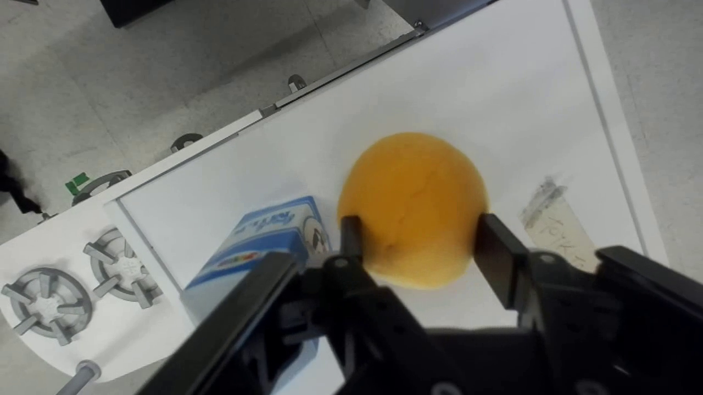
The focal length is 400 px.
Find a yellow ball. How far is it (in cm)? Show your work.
Position in the image: (413, 191)
Edge pixels: (343, 186), (475, 230)
Size in the image = sqrt((475 - 343)**2 + (230 - 186)**2) = 139 px
Physical size ~ 5.9 cm
Depth = focal length * physical size / size in the image = 400 * 5.9 / 139 = 17.0 cm
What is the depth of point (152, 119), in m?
1.06
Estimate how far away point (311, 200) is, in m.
0.22
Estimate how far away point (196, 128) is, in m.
1.06
